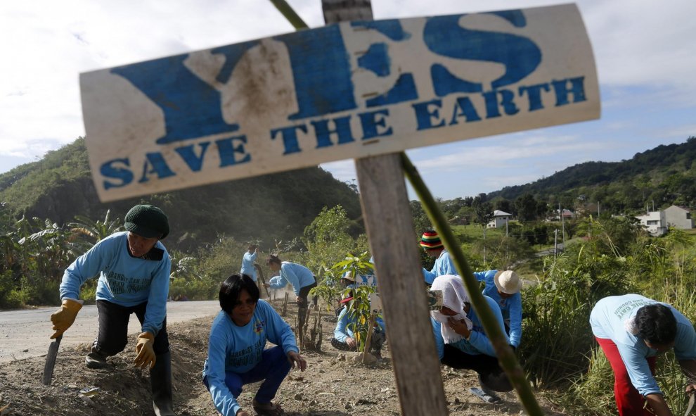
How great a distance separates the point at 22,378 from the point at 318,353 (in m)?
3.14

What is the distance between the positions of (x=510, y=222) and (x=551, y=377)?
73188 millimetres

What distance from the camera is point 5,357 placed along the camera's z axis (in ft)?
18.4

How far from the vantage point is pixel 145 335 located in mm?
3406

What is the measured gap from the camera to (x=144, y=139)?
1.42 meters

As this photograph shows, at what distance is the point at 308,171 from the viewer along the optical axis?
67000mm

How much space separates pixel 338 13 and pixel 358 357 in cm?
426

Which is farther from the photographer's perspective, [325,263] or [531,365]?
[325,263]

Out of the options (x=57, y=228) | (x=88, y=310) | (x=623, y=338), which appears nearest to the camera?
(x=623, y=338)

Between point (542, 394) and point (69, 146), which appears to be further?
point (69, 146)

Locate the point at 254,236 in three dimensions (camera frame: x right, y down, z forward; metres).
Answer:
(-8.56, 2.58, 48.88)

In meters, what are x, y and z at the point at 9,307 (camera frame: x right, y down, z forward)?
(-9.76, 2.88, 15.34)

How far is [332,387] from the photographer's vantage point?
461cm

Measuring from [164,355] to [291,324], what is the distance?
15.7ft

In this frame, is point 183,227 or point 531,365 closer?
point 531,365

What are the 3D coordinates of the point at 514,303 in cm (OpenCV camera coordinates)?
(138, 79, 441)

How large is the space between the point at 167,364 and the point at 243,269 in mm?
6168

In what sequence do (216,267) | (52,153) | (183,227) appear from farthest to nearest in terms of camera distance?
(52,153) > (183,227) > (216,267)

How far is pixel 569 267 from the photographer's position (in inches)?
211

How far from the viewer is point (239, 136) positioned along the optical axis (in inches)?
56.5

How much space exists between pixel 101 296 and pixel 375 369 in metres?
2.63

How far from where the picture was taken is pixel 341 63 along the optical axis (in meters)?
1.46

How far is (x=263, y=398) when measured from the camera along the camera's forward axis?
12.4 ft
